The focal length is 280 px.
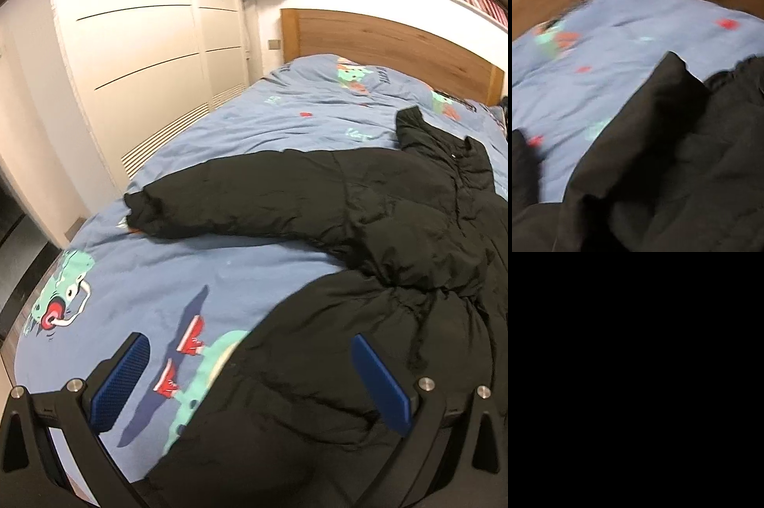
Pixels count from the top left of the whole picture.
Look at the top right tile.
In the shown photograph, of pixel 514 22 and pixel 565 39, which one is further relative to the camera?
pixel 514 22

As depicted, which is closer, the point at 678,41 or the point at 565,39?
the point at 678,41

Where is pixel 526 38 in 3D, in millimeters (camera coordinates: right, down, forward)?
(-539, -436, 1268)

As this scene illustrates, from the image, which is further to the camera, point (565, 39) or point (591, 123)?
point (565, 39)

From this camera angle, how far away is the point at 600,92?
0.681 meters

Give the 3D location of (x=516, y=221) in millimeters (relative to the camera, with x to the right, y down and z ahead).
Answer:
(-195, 155, 412)

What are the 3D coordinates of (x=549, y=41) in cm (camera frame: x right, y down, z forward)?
(-37.8, -37.0, 114.2)

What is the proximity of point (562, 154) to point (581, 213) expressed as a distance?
1.697 ft

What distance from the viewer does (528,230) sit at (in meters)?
0.380

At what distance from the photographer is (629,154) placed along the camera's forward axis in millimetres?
74

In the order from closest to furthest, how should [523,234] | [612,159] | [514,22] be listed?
[612,159] → [523,234] → [514,22]

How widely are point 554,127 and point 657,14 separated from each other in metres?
0.521

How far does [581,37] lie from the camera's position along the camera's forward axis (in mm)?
1100

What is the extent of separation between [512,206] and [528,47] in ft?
3.148

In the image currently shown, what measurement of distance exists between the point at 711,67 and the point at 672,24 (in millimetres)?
315

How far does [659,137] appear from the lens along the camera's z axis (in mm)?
78

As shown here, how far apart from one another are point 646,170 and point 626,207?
11 millimetres

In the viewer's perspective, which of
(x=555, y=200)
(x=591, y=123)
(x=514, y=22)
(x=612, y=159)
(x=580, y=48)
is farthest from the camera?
(x=514, y=22)

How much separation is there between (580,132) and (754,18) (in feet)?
1.604

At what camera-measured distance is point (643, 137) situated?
2.98 inches

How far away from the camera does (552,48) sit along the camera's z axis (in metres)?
1.128

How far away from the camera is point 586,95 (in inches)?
27.74

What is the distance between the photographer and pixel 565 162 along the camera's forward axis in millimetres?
541
